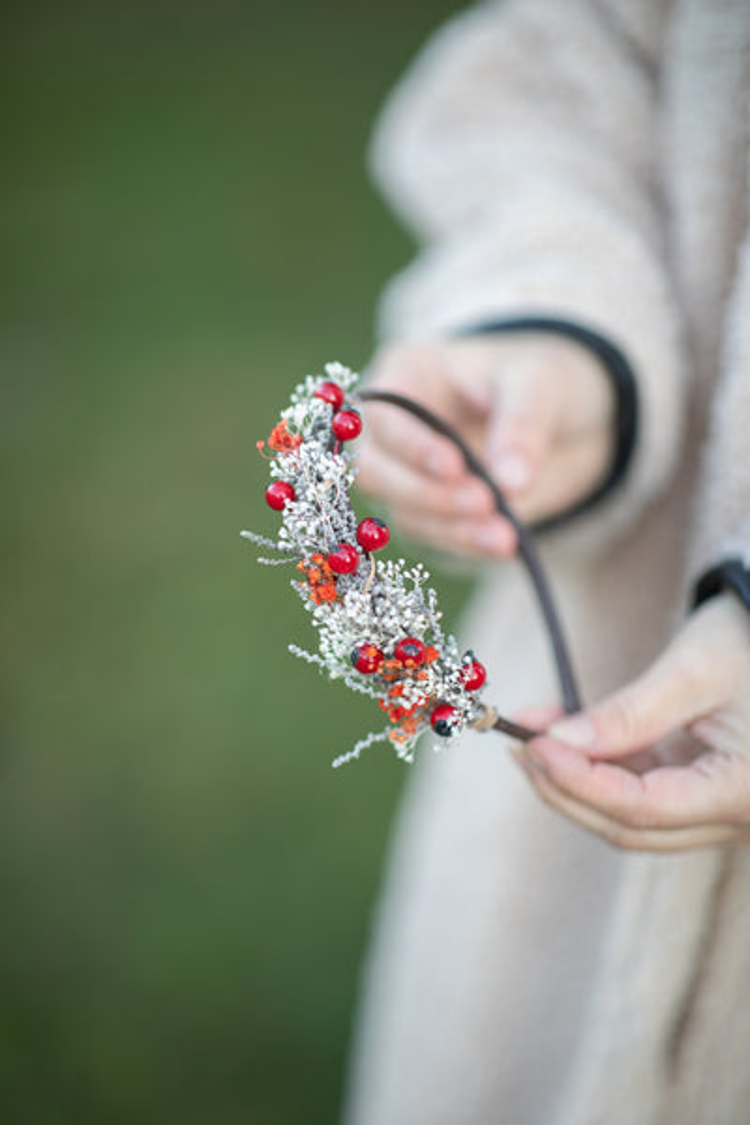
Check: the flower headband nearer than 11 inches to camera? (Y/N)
N
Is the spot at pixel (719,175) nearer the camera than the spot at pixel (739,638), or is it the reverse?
the spot at pixel (739,638)
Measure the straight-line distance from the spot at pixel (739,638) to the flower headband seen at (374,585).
6.0 inches
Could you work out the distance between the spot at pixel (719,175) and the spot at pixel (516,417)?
6.4 inches
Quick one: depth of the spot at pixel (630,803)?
16.7 inches
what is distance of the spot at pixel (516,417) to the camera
22.3 inches
